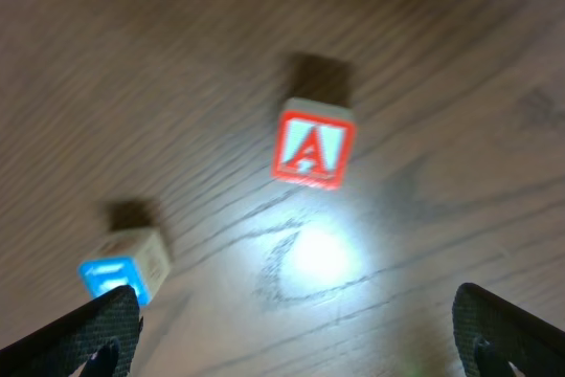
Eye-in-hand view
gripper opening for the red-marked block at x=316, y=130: 3.0 centimetres.
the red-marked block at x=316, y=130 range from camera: 13.6 centimetres.
